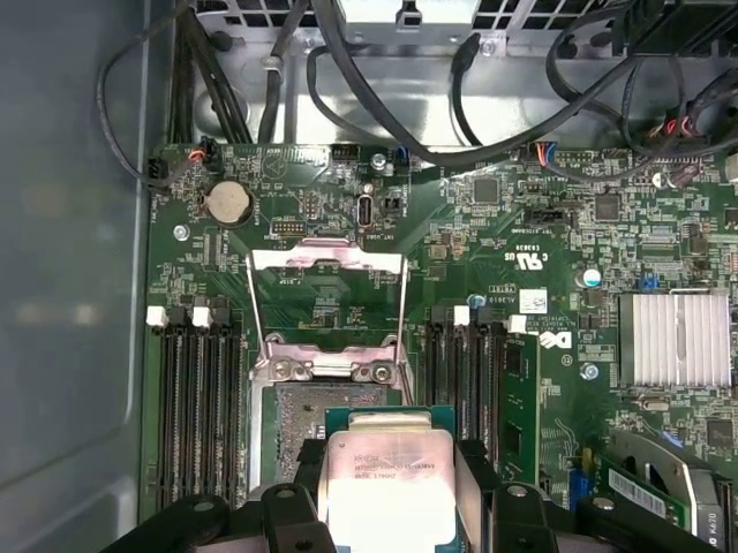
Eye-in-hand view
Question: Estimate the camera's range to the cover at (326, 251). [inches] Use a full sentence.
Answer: The camera sees the cover at (326, 251) at a depth of 8.5 inches.

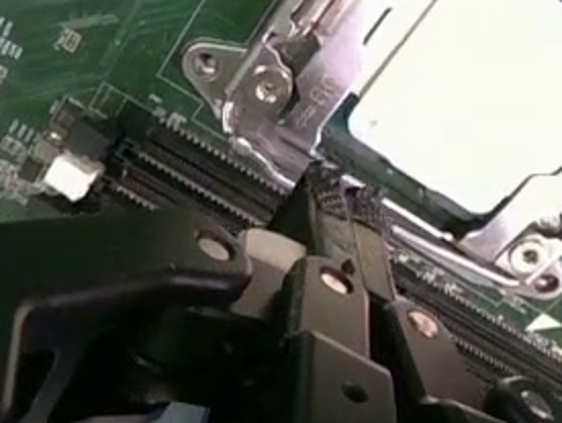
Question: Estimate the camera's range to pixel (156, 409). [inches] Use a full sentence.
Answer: The camera sees pixel (156, 409) at a depth of 4.2 inches.

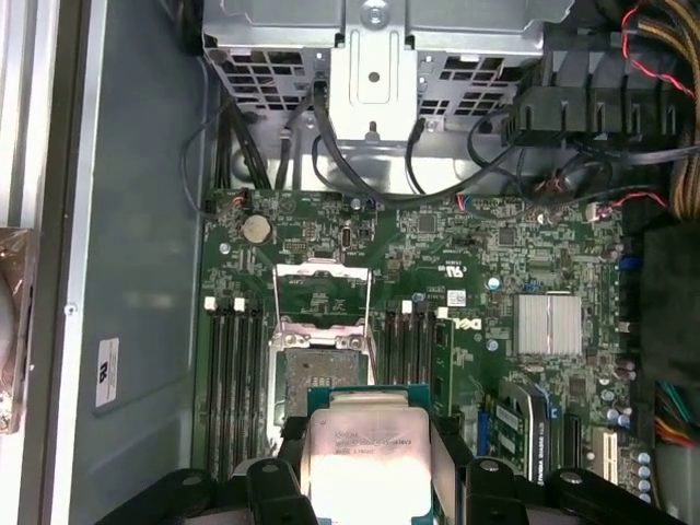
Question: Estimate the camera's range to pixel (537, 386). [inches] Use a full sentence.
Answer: The camera sees pixel (537, 386) at a depth of 12.0 inches.

